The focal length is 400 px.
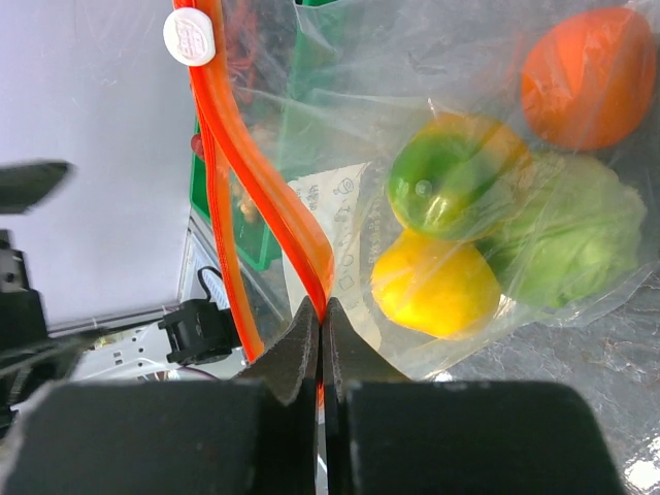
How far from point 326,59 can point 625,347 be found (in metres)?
0.349

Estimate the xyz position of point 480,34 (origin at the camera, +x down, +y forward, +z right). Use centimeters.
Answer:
(-17.5, 32.7, 12.4)

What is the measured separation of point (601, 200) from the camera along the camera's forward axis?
10.27 inches

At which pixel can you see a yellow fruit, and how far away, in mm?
(433, 284), 246 mm

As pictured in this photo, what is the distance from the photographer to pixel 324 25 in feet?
1.295

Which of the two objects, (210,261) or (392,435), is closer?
(392,435)

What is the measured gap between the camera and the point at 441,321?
250 mm

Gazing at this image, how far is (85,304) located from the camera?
818 mm

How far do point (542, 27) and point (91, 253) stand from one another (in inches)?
30.94

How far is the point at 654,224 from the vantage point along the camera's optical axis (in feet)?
0.840

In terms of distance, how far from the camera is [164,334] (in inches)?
21.32

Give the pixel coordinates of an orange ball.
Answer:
(588, 77)

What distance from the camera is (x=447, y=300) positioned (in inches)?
9.66

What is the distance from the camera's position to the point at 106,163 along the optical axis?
68.2 cm

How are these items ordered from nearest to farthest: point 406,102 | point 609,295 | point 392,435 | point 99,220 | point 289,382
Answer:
point 392,435 → point 289,382 → point 609,295 → point 406,102 → point 99,220

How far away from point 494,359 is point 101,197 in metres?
0.681

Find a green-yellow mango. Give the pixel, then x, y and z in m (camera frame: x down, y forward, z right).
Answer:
(454, 175), at (-0.044, 0.241, 0.076)

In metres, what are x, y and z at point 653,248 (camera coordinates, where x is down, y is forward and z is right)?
(0.000, 0.258, 0.210)

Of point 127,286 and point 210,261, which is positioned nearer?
point 210,261

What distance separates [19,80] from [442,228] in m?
0.622

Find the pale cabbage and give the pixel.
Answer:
(572, 242)
